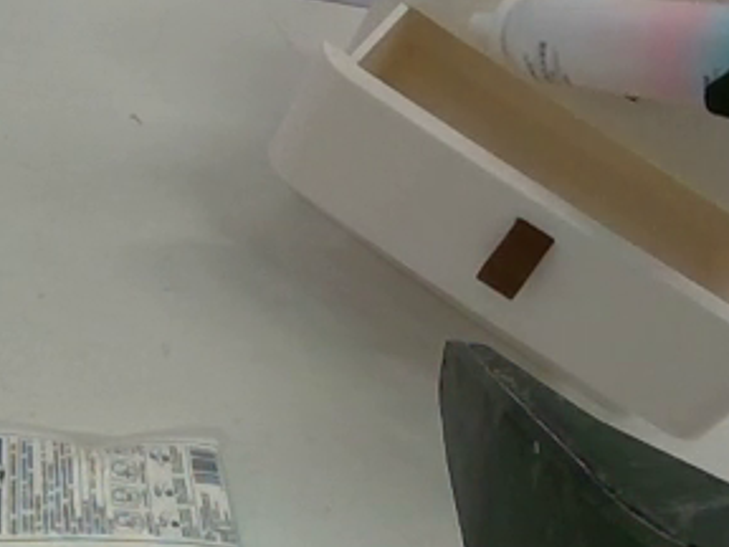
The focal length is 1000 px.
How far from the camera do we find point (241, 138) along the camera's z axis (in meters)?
0.65

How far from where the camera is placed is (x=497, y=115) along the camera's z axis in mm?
572

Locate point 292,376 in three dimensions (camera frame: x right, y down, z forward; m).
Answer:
(-0.040, 0.055, 0.540)

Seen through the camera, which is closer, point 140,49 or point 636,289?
point 636,289

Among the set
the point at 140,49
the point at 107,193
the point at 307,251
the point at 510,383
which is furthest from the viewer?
the point at 140,49

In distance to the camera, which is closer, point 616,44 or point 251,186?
point 616,44

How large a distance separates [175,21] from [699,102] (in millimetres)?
400

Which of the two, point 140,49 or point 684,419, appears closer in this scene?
point 684,419

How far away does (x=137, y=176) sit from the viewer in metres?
0.58

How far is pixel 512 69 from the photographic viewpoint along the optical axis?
19.94 inches

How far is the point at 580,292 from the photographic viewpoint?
48.7 cm

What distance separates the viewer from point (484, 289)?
0.50 m

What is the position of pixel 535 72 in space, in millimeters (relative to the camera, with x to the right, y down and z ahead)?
(81, -97, 492)

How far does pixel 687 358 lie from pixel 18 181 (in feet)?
1.18

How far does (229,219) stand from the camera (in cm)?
59.7

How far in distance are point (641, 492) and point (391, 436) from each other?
0.46 meters

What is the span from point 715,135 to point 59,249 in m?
0.34

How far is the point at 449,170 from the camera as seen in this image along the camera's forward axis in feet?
1.57

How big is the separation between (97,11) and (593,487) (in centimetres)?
64.9

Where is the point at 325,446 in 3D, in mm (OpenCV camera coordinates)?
(-21, 89, 519)

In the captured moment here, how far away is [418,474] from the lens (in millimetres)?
534

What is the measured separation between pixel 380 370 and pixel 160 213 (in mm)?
156

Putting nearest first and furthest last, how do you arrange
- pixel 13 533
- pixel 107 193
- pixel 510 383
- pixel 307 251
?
pixel 510 383 < pixel 13 533 < pixel 107 193 < pixel 307 251
